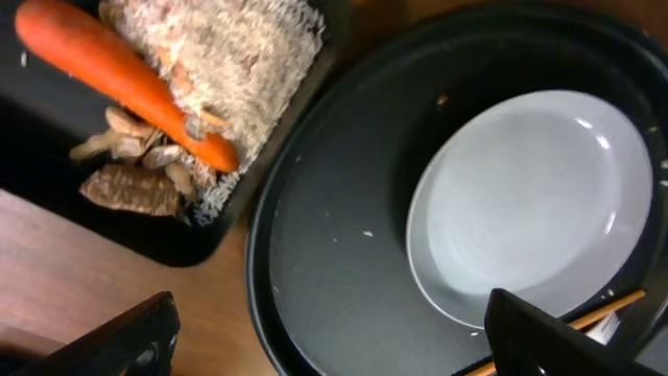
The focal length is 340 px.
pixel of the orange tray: Orange tray not found.
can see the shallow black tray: Yes.
